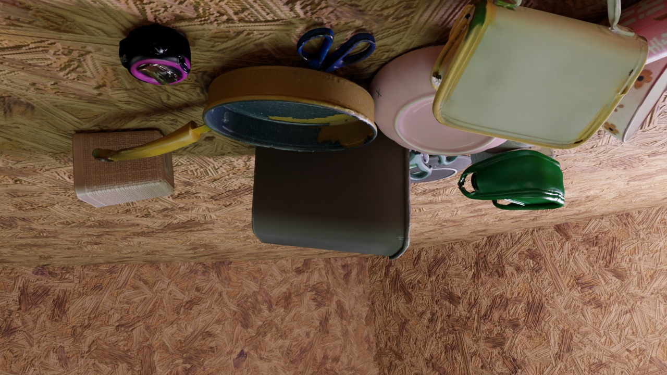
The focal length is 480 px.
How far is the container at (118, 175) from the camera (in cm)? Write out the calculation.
Edges: (73, 169), (173, 169)
Real size ≈ 14.0 cm
Apparent size = 173 - 73 = 100 px
Distance from the camera = focal length × real size / apparent size = 480 × 14.0 / 100 = 67.2 cm
